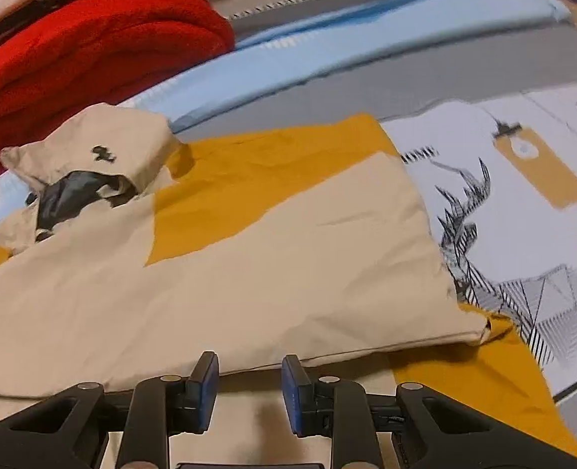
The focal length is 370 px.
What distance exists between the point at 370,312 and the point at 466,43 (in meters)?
0.57

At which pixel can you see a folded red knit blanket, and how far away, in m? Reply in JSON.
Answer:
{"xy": [89, 59], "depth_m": 0.498}

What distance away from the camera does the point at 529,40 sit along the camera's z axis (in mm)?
518

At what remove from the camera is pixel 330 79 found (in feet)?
1.68

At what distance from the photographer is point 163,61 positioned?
1.831 ft

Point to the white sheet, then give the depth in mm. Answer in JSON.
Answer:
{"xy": [555, 219], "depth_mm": 258}

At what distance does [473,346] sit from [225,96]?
46.1 cm

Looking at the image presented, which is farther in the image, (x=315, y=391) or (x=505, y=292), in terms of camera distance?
(x=505, y=292)

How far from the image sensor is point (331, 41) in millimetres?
572

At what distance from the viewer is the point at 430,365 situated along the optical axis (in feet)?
0.61

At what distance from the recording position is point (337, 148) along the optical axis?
347 mm

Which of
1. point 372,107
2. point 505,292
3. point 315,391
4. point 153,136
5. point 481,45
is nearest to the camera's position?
point 315,391

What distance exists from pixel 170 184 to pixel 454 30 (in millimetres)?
545

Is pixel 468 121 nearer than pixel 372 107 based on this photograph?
Yes

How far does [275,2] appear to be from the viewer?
36.60 inches

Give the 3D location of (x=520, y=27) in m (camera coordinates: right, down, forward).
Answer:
(0.467, -0.418, 0.551)

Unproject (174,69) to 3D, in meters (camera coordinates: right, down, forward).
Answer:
(-0.187, -0.287, 0.576)

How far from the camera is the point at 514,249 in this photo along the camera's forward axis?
250 millimetres

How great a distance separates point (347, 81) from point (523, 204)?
0.31m
